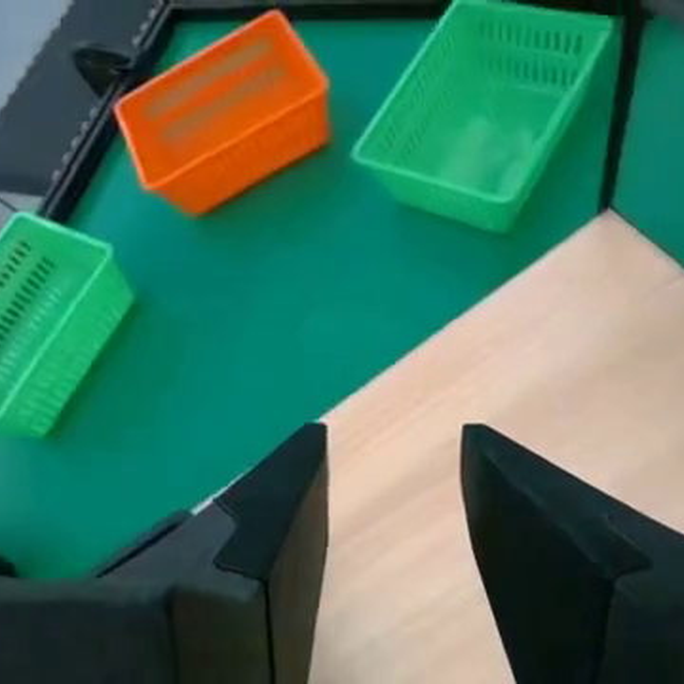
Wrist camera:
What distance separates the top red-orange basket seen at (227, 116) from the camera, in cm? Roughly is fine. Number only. 52
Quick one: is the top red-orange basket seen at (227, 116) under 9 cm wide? nope
